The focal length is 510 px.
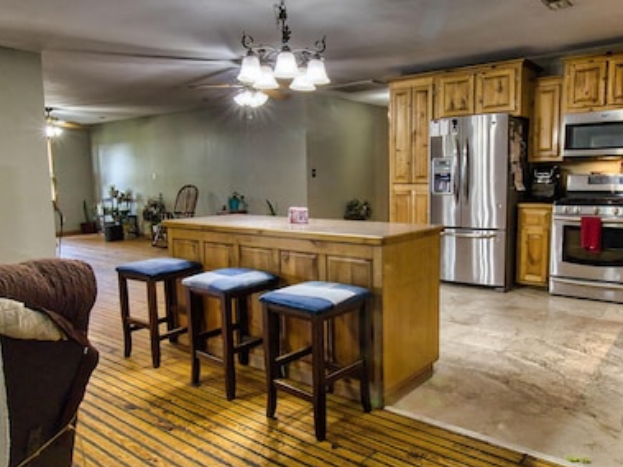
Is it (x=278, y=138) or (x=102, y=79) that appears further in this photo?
(x=278, y=138)

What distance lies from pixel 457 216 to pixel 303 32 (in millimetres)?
2464

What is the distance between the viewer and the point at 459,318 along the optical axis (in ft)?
14.1

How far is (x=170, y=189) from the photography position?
10.3 meters

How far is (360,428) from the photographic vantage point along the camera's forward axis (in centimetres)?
248

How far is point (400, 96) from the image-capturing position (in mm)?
5932

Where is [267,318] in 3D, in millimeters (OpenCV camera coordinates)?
(-213, 417, 2533)

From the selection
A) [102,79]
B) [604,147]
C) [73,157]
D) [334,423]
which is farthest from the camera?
[73,157]

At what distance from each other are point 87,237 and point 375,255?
1003 centimetres

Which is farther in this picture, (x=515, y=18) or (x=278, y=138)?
(x=278, y=138)

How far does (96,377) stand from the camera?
3.25 metres

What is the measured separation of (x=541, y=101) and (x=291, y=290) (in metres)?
3.95

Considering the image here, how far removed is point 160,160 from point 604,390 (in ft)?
30.2

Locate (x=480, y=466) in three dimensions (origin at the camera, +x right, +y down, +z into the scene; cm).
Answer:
(72, 98, 212)

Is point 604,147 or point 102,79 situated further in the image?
point 102,79

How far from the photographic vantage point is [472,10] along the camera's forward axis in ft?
12.3

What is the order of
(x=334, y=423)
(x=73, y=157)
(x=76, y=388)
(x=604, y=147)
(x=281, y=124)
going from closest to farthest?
(x=76, y=388) < (x=334, y=423) < (x=604, y=147) < (x=281, y=124) < (x=73, y=157)

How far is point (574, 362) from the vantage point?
3214mm

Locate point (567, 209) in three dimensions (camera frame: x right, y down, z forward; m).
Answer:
(2.49, -0.23, 4.78)

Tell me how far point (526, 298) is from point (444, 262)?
992mm

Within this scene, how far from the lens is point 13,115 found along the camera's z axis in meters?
5.04

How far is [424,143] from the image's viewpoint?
18.9 feet

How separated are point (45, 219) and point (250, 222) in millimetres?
2838
